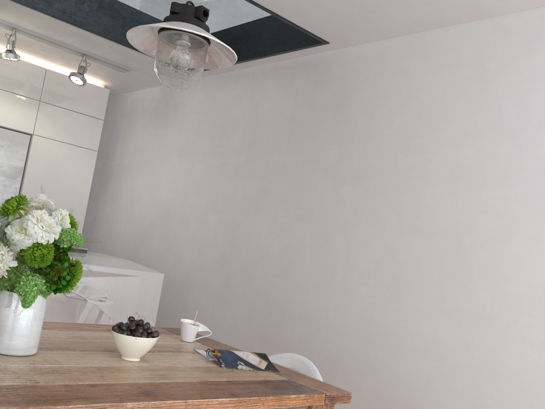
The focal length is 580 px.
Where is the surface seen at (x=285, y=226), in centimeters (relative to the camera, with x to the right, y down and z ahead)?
(9, 14, 382)

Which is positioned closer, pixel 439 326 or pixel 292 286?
pixel 439 326

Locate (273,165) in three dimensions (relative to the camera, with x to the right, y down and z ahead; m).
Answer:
(0.00, -0.27, 4.03)

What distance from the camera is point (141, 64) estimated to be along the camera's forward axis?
15.8 ft

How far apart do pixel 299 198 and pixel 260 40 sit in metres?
1.24

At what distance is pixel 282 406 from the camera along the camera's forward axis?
163 centimetres

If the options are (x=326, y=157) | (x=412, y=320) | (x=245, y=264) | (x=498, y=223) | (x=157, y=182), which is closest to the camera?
(x=498, y=223)

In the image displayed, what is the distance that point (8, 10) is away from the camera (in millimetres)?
4026

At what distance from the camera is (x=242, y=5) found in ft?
13.3

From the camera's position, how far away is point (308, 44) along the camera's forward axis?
3783mm

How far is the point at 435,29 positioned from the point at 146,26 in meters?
2.01

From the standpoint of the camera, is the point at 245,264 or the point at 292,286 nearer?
the point at 292,286

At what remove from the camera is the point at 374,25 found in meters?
3.31

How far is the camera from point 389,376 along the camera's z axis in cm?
305

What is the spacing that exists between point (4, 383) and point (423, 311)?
86.2 inches

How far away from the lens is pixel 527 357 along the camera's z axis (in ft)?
8.44

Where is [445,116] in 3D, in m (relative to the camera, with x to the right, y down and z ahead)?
(0.91, -0.46, 3.10)

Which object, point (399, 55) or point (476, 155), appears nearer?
point (476, 155)

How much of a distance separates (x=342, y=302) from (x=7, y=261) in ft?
7.38

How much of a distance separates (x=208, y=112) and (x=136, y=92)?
4.42ft

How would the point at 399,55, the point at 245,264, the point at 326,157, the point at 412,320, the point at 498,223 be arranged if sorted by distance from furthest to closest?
the point at 245,264
the point at 326,157
the point at 399,55
the point at 412,320
the point at 498,223

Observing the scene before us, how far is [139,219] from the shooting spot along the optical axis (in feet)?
17.2

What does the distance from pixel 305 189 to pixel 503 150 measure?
131cm
